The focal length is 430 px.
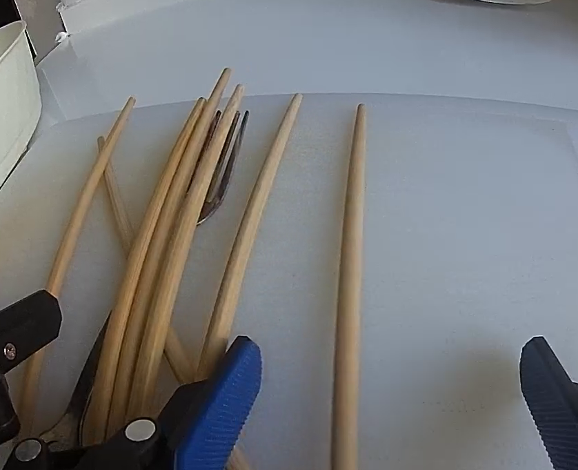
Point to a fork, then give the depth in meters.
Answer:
[221, 168], 0.176 meters

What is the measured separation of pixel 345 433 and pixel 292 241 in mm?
72

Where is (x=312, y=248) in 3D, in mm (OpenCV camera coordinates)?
(8, 5, 152)

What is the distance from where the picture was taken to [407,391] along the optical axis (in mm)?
113

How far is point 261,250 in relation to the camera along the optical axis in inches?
6.16

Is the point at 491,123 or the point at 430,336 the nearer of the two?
the point at 430,336

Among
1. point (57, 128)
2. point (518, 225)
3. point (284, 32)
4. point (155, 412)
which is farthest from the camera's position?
point (284, 32)

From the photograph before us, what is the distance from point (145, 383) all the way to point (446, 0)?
1.197ft

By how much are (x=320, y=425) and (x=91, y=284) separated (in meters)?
0.110

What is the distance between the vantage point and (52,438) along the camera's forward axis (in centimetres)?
11.7

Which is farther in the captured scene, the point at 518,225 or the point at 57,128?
the point at 57,128

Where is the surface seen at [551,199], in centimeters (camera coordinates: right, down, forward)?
(10.3, -1.5, 14.5)

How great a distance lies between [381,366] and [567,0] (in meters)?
0.412

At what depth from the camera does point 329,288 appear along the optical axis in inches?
5.52

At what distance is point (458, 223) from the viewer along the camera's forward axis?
14.7 centimetres

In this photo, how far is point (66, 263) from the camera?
0.563 feet

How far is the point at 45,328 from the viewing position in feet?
0.441

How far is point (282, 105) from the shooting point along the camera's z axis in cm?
21.7
